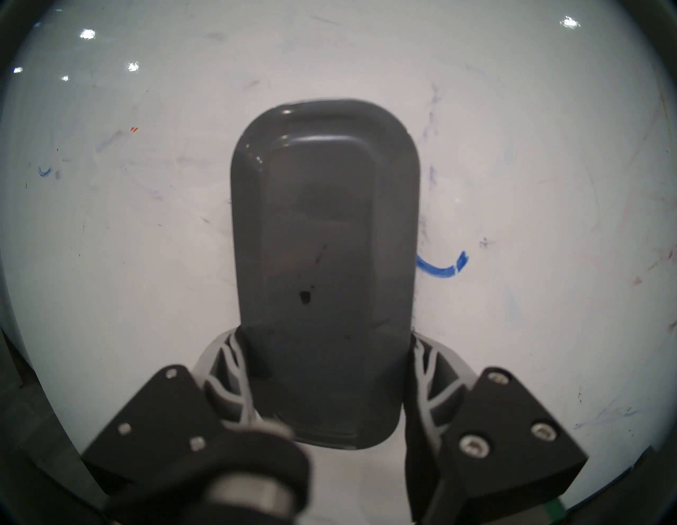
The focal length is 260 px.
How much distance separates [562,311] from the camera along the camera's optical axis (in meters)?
0.092

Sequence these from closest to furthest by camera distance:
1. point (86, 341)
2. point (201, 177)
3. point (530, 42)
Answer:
point (530, 42) < point (201, 177) < point (86, 341)

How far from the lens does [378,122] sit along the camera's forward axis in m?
0.069

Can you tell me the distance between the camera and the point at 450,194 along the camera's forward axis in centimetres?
8.8

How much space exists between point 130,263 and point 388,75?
0.484 ft

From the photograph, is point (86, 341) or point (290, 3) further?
point (86, 341)

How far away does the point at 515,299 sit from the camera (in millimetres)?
94

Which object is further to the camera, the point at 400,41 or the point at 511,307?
the point at 511,307

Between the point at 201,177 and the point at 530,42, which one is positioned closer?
the point at 530,42

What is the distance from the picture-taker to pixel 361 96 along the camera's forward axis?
8.3 cm

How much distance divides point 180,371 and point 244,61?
0.109 m

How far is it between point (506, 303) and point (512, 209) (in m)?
0.036

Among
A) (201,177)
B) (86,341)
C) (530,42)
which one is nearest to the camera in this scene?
(530,42)

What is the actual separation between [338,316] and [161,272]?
0.096 meters

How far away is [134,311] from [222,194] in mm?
93

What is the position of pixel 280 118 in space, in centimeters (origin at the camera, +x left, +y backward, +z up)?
(1.7, -7.1, 4.1)

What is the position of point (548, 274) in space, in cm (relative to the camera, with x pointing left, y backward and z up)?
(-8.0, -8.9, -0.5)

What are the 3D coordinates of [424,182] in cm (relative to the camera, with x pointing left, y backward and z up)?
(-3.0, -8.8, 2.8)

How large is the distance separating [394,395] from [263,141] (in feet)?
0.322

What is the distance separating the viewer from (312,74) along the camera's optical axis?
0.083 metres

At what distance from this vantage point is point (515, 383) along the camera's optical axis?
0.070 m

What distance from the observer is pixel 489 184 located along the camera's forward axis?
0.276 feet

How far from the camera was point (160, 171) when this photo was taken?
0.341ft
